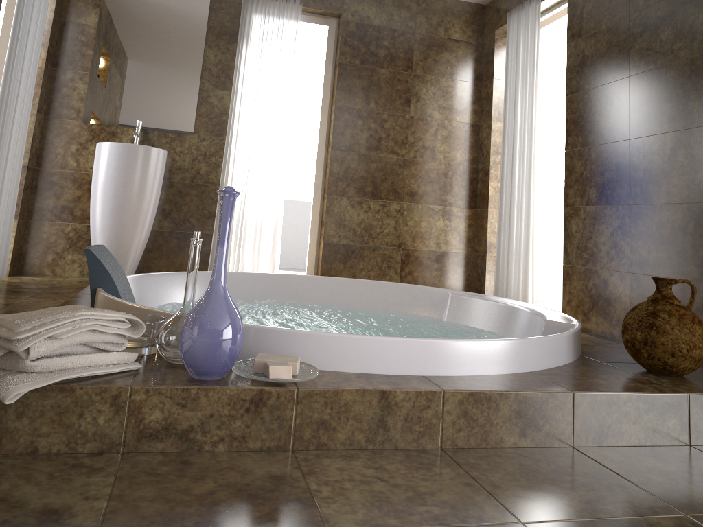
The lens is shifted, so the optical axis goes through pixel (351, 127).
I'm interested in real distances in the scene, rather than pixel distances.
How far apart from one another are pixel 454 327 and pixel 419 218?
216 cm

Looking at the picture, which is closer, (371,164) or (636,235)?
(636,235)

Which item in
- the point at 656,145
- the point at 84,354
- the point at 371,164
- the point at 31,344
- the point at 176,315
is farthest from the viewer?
the point at 371,164

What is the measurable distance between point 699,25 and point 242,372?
2.71 metres

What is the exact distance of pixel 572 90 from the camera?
3.82 meters

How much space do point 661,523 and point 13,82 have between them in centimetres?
340

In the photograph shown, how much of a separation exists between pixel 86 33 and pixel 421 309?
3089mm

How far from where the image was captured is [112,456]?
1.13 m

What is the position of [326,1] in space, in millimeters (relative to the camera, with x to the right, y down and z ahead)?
(-204, -1026, 4826)

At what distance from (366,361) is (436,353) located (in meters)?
0.18

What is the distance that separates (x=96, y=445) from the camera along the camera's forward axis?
114 centimetres

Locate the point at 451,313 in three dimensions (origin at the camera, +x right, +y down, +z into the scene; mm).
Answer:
(469, 874, 2786)

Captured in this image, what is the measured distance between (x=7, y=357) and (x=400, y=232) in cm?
375

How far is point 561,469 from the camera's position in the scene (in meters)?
1.24

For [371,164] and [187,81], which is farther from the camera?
[371,164]

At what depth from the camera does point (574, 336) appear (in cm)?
182

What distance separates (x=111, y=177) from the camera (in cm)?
381

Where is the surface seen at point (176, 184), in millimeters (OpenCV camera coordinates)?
(-1271, 416, 4318)

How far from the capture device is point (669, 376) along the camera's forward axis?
1.68m

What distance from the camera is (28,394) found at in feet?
3.69

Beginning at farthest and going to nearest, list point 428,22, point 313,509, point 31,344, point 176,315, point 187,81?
point 428,22 > point 187,81 > point 176,315 > point 31,344 > point 313,509

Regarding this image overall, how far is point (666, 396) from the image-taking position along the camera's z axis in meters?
1.48

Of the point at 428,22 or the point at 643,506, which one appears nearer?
the point at 643,506
